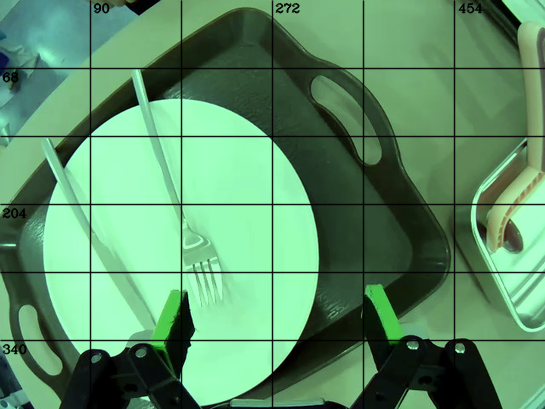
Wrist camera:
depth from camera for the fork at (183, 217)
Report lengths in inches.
From the viewpoint of this photo, the fork at (183, 217) is 9.4 in away.

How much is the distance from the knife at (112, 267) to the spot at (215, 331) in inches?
Going straight from the knife at (112, 267) to the spot at (215, 331) covers 4.2 in.

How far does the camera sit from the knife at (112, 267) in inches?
From the lens, the knife at (112, 267) is about 9.5 in away.

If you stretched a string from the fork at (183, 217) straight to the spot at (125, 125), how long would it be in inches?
As the crow flies, the fork at (183, 217) to the spot at (125, 125) is 4.0 in.

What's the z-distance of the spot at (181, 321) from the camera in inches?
Relative to the camera, the spot at (181, 321) sits at a depth of 4.9 in.

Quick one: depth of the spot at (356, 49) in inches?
From the viewpoint of this photo, the spot at (356, 49) is 10.0 in away.

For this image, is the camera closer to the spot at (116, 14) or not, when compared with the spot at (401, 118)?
no

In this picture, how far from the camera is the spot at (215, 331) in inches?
The camera sees the spot at (215, 331) at a depth of 9.0 in.

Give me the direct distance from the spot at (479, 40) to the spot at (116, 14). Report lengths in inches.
The Euclidean distance from the spot at (479, 40) to the spot at (116, 14) measures 71.8 in.

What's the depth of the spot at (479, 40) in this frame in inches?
The spot at (479, 40) sits 9.5 in from the camera.

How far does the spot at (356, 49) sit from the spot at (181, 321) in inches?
The vector from the spot at (181, 321) to the spot at (356, 49) has a length of 10.4 in.

